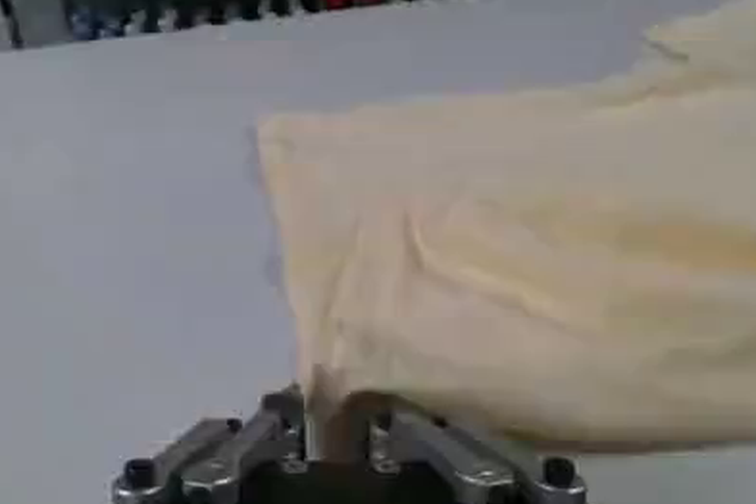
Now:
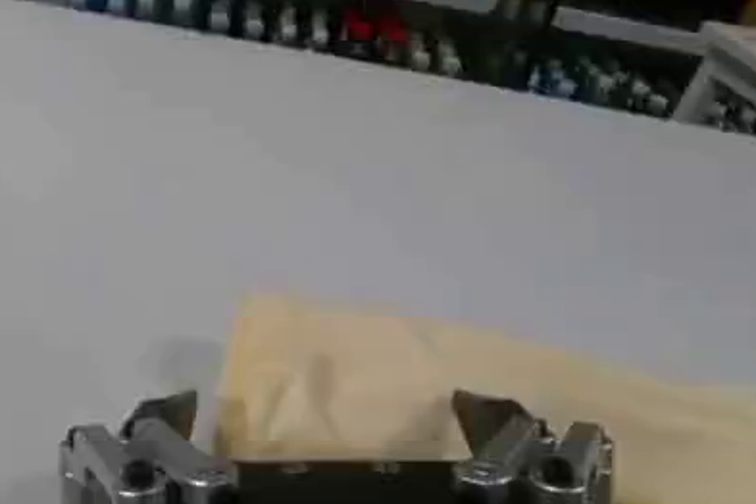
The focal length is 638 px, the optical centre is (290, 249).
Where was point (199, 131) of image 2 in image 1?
[215, 102]
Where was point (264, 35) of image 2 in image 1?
hidden
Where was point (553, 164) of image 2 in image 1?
[531, 42]
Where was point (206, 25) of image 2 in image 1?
hidden
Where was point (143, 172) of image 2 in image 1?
[179, 142]
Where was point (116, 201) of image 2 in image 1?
[164, 167]
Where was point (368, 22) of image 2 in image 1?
out of view
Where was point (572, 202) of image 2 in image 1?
[555, 67]
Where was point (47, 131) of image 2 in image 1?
[92, 136]
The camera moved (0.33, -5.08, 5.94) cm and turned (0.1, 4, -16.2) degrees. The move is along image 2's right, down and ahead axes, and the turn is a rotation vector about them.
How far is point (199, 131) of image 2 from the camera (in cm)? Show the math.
Match in image 1: (215, 102)
Lens distortion: small
Corrected for the turn = (215, 102) rotated by (-0.1, -4, 16.2) degrees = (214, 80)
Shift in y = 80 − 131 = -51 px
Pixels from centre = 80 − 249 = -169 px
Depth = (focal length × move down − pixels from centre × move ahead) / shift = (638 × (-5.08) − (-169) × 5.94) / (-51) = (-3241.04 − (-1003.86)) / (-51) = -2237.18 / (-51) = 43.9 cm
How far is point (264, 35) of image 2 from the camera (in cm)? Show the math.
Match in image 1: hidden, so can't triangulate
Depth by eye ≈ 135.8 cm
